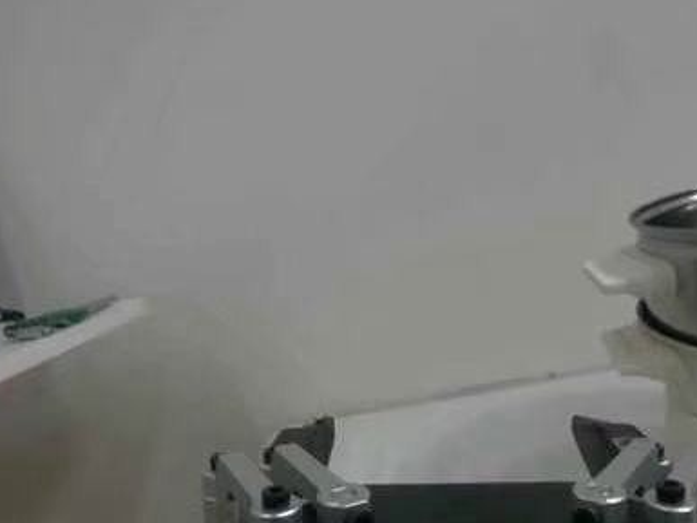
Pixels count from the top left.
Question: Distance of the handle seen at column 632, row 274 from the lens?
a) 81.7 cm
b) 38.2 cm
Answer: b

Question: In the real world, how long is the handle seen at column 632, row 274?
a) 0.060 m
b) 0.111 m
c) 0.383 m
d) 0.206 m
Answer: a

